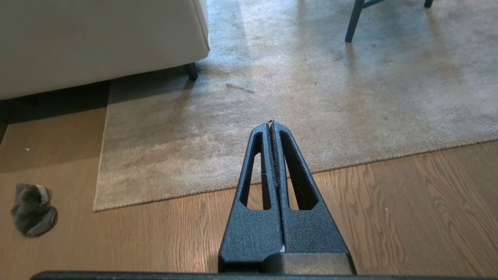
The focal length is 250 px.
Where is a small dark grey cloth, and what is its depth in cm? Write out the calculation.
Location: (33, 210)
Edges: (29, 237), (40, 185)
Apparent size = sqrt((40 - 29)^2 + (237 - 185)^2) = 53 px
True size: about 15.4 cm
Distance = focal length * true size / apparent size = 250 * 15.4 / 53 = 72.6 cm
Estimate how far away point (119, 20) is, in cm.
64.3
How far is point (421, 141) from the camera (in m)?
0.763
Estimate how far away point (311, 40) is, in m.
0.993
